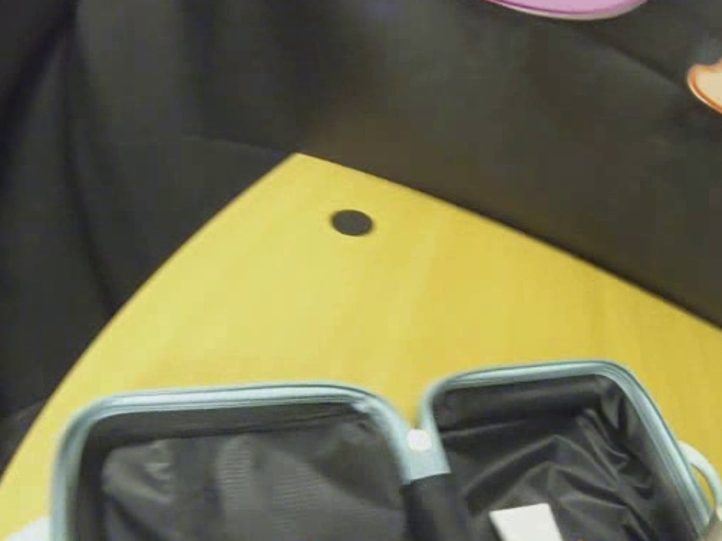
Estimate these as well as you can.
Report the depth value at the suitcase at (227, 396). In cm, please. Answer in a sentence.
The camera sees the suitcase at (227, 396) at a depth of 26.4 centimetres.
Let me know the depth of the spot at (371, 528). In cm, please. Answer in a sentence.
The z-distance from the camera to the spot at (371, 528) is 24.0 centimetres.
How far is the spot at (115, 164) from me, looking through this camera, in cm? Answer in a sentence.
The distance between the lens and the spot at (115, 164) is 66.2 centimetres.
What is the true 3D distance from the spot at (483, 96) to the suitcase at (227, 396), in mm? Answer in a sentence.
Measured in 3D, the distance from the spot at (483, 96) to the suitcase at (227, 396) is 456 millimetres.
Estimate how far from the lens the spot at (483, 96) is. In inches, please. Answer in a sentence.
The estimated depth of the spot at (483, 96) from the camera is 19.8 inches.
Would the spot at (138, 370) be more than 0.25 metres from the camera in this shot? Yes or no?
Yes
